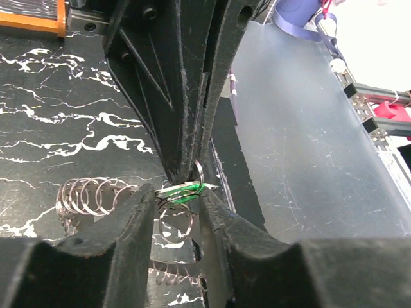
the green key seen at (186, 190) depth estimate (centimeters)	14
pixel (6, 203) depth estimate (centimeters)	29
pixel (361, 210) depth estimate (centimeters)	55
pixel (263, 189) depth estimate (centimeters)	46
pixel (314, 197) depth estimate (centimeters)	51
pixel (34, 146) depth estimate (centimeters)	33
